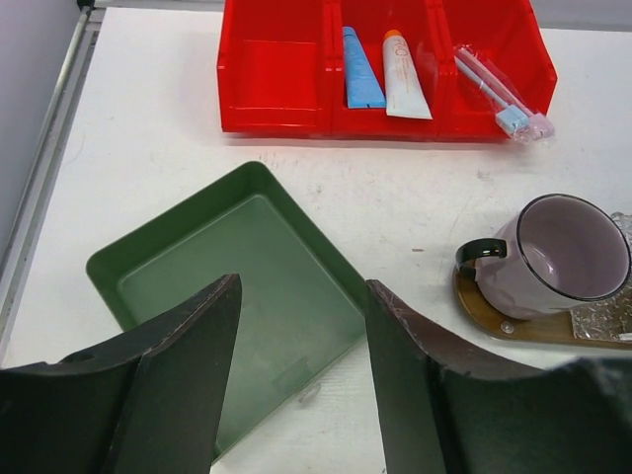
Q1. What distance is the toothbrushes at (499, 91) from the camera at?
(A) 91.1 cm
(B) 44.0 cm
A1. B

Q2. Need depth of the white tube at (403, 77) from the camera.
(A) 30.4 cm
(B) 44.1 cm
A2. B

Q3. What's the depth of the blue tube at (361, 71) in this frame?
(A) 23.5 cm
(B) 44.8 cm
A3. B

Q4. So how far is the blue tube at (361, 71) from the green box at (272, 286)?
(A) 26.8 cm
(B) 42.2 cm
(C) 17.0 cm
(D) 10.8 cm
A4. A

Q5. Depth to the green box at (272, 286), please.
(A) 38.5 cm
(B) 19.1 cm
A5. A

